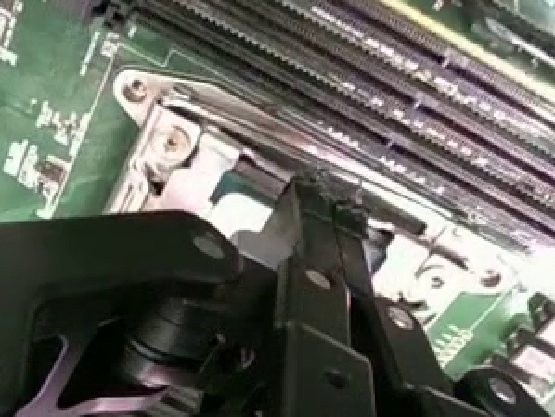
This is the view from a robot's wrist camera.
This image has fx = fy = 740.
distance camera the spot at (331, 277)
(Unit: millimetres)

~123 mm

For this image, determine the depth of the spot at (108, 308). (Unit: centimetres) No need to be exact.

~10 cm

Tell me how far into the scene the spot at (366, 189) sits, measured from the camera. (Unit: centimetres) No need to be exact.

~17 cm

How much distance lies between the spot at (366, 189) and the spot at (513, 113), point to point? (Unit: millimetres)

~35 mm

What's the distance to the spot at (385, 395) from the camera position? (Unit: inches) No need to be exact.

~4 in

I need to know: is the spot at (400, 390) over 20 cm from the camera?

No

